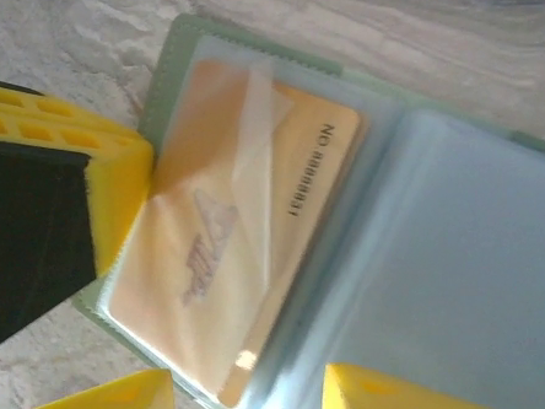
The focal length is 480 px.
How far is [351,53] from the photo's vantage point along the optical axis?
131mm

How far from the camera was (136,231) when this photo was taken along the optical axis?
0.484 feet

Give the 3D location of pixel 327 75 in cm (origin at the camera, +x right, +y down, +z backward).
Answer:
(1.5, -3.5, -13.2)

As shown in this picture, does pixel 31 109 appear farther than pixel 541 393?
Yes

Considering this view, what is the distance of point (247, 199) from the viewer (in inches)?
5.11

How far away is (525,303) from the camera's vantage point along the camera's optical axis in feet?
0.352

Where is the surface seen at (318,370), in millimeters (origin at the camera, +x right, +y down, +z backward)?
(12, 42, -122)

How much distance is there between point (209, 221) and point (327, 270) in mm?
35

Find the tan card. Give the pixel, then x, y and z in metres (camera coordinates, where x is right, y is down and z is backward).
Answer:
(219, 245), at (-0.015, 0.011, -0.134)

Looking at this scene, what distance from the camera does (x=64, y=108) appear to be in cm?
13.9

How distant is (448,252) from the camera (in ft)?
0.366

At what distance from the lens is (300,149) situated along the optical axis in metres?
0.124

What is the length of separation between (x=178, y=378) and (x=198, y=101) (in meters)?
0.084

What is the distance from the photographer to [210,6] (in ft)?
0.488

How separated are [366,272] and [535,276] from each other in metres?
0.036

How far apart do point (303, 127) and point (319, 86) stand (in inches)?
0.55

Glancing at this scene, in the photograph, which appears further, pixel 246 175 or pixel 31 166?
pixel 246 175
